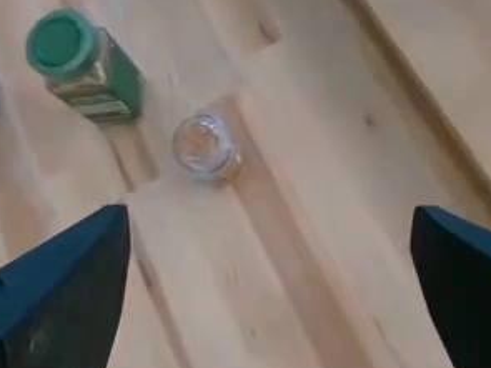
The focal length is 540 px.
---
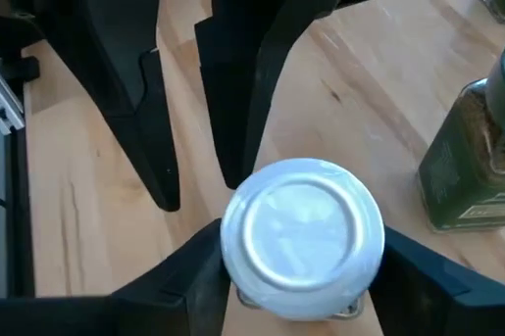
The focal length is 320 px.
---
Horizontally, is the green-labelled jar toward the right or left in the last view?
Right.
